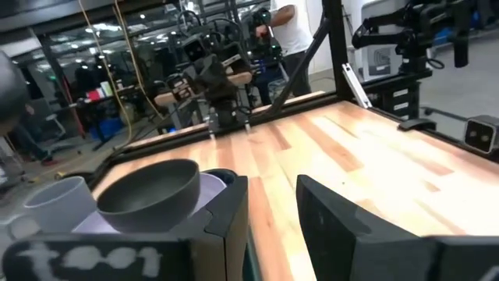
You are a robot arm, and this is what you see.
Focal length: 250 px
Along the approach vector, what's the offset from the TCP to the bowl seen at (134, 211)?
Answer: 16 cm in the pointing direction.
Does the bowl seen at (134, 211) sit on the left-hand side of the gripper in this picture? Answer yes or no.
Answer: Yes.
